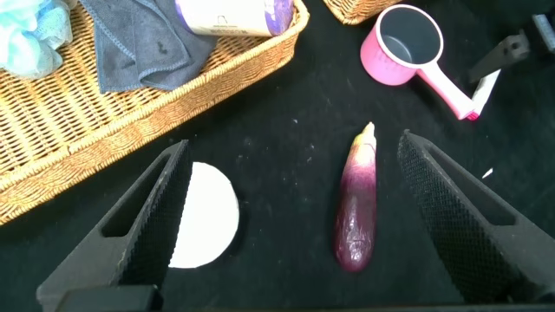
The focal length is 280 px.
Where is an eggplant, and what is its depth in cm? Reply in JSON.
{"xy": [355, 221], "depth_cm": 27.7}
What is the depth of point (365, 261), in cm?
27.2
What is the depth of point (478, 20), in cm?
42.7
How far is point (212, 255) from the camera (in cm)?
27.7
